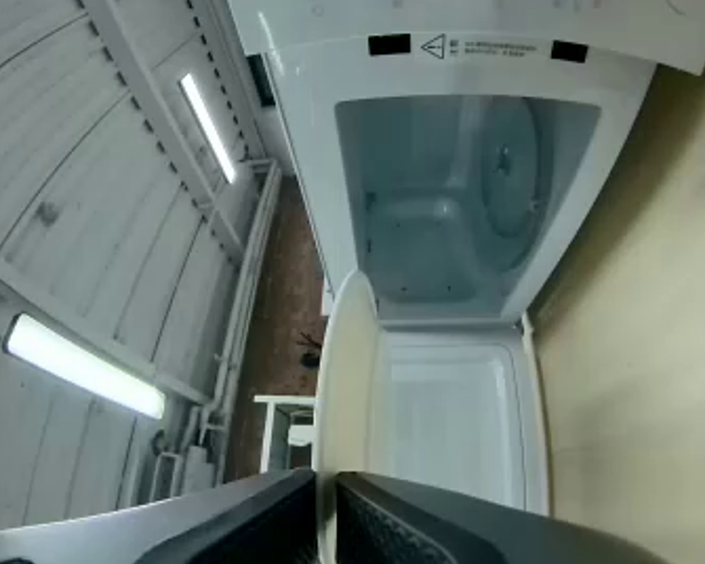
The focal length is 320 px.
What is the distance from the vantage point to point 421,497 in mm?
79

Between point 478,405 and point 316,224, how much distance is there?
0.911ft

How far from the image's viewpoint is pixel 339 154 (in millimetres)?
202

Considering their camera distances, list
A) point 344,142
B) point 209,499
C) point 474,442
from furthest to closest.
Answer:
point 474,442, point 344,142, point 209,499

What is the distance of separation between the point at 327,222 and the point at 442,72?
130 mm

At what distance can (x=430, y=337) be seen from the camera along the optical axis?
0.390 meters

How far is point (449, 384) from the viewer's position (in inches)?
14.22

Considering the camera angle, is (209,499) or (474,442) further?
(474,442)

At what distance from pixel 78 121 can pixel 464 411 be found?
2.694 m

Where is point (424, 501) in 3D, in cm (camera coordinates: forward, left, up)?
(7.6, -2.1, -6.0)

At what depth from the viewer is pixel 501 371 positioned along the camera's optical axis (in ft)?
1.191

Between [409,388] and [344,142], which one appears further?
[409,388]

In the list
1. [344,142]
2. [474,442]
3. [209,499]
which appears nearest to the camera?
[209,499]

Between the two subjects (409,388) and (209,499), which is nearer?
(209,499)

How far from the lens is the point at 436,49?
153 millimetres

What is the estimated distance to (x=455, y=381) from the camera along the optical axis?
0.362m

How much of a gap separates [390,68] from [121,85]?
300.2cm

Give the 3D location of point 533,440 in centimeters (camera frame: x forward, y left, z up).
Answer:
(32.0, -21.4, -18.0)

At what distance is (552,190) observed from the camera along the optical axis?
9.83 inches

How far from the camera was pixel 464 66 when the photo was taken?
0.524 feet

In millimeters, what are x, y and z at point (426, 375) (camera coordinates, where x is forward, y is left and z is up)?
(368, -89, -111)

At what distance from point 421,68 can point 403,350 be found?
11.89 inches

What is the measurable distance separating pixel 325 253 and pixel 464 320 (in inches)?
8.40
